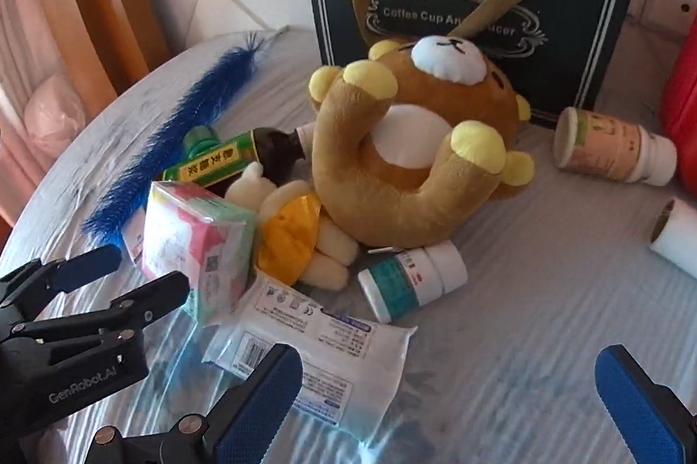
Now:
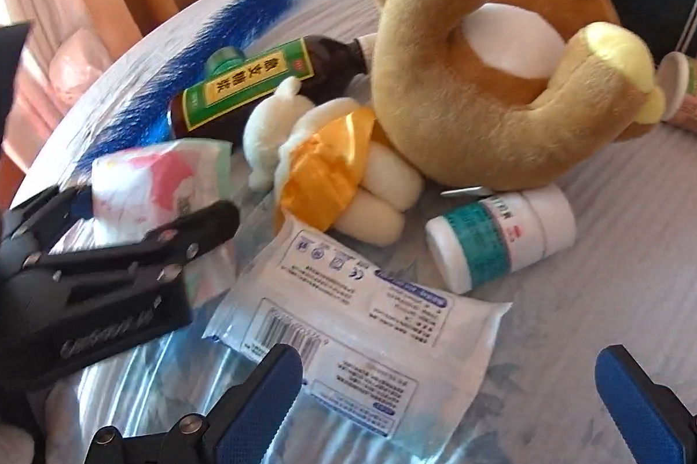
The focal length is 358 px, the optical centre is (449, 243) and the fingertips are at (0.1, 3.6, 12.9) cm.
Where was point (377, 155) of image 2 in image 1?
[325, 227]
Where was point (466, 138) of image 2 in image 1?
[375, 216]
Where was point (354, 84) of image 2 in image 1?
[297, 166]
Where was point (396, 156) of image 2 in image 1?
[337, 227]
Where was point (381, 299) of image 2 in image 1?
[325, 328]
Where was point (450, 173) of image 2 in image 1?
[370, 239]
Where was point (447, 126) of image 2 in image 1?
[362, 208]
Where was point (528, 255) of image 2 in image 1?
[430, 293]
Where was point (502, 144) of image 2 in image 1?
[400, 218]
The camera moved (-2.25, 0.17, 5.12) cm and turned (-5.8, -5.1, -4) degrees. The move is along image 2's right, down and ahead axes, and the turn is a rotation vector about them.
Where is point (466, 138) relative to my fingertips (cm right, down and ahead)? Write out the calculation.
Same point in image 1: (375, 216)
Lens distortion: small
Without the rotation = (375, 216) rotated by (5.8, 5.1, 4) degrees = (410, 176)
Parallax in x = 410 − 466 = -56 px
Pixels from centre = 410 − 449 = -39 px
Depth = (focal length × move right − pixels from centre × move ahead) ÷ parallax = (358 × (-2.25) − (-39) × 5.12) ÷ (-56) = (-805.5 − (-199.68)) ÷ (-56) = -605.82 ÷ (-56) = 10.8 cm
Right of the camera ≈ 0.6 cm
Down from the camera ≈ -3.3 cm
Offset = (right, down, depth) − fingertips = (0.6, -3.3, 10.8) − (0.1, 3.6, 12.9) = (0.5, -6.9, -2.1) cm
Would the fingertips close on that exact spot? no
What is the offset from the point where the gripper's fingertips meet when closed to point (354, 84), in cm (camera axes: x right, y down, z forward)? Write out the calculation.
Same point in image 1: (297, 166)
Lens distortion: too large to triangulate
Depth ≈ 19.7 cm
Right of the camera ≈ -5.8 cm
Down from the camera ≈ -9.7 cm
Offset = (right, down, depth) − fingertips = (-5.8, -9.7, 19.7) − (0.1, 3.6, 12.9) = (-5.9, -13.3, 6.8) cm
Would the fingertips close on that exact spot? no
